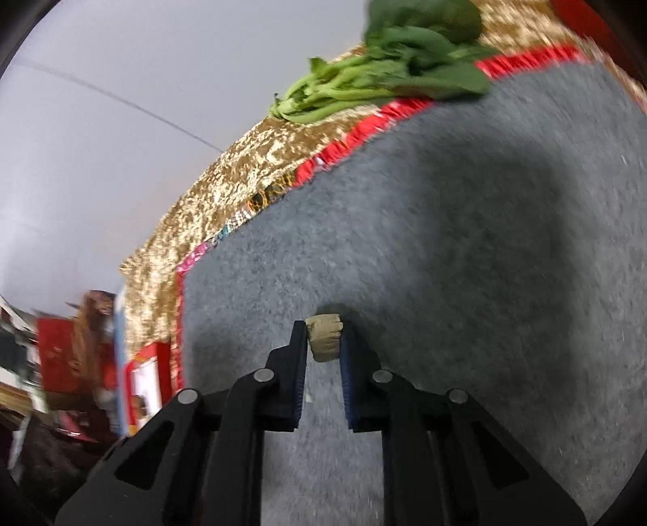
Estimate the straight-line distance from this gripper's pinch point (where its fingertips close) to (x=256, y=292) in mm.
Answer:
55

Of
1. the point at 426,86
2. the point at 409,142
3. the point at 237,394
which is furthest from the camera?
the point at 409,142

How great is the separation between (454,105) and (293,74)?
0.567 ft

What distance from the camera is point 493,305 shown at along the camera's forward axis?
8.0cm

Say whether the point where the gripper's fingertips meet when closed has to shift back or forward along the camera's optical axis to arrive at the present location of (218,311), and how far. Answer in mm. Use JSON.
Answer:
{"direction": "forward", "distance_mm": 48}

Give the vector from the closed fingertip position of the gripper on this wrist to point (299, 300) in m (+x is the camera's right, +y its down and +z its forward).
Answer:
(-0.014, -0.018, 0.008)

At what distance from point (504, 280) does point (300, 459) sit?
142 millimetres

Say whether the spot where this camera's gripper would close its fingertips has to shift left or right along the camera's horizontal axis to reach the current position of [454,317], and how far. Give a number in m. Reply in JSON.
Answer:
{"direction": "right", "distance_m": 0.053}

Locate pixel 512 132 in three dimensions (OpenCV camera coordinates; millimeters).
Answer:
(86, -61, 75)

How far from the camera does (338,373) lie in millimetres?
117

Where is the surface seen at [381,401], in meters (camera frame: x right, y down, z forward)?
(0.019, 0.041, 0.068)

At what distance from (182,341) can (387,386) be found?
207mm

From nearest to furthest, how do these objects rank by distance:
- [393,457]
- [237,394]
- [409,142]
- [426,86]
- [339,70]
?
[393,457]
[237,394]
[426,86]
[409,142]
[339,70]

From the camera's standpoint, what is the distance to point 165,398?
190 millimetres

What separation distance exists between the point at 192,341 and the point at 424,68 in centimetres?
26.3

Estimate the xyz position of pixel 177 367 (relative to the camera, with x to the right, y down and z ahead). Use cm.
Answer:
(-14.2, 9.8, 20.2)

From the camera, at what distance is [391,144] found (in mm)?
113

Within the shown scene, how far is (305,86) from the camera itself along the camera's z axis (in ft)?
0.517

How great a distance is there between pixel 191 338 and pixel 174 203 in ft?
0.750

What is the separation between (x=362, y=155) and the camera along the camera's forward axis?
0.123 metres

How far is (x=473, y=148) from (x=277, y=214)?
0.120 m

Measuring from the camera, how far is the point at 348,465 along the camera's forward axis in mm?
98

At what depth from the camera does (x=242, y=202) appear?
7.61 inches

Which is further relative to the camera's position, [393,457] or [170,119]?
[170,119]

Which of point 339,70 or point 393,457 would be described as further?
point 339,70

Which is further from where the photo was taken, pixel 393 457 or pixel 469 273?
pixel 469 273

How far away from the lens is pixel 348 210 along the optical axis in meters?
0.126
